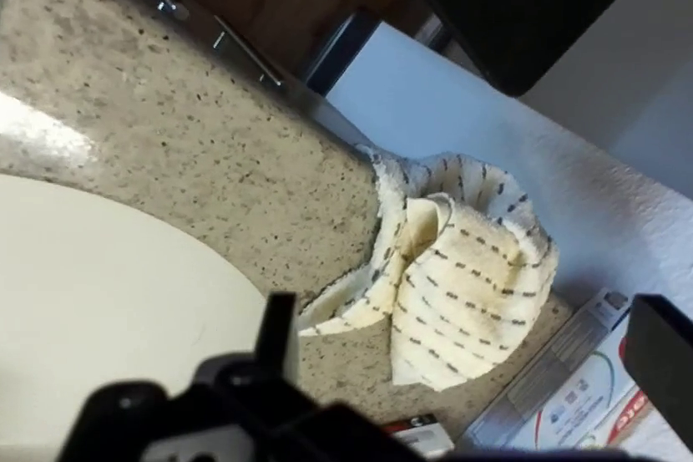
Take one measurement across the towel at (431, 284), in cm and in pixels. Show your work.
Physical size ≈ 20.0 cm
Edge pixels: (394, 383), (478, 161)
Size in the image = √((478 − 394)² + (383 − 161)²) = 237 px
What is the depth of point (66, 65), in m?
0.306
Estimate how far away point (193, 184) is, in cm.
36.9
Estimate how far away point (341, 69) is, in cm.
125.9
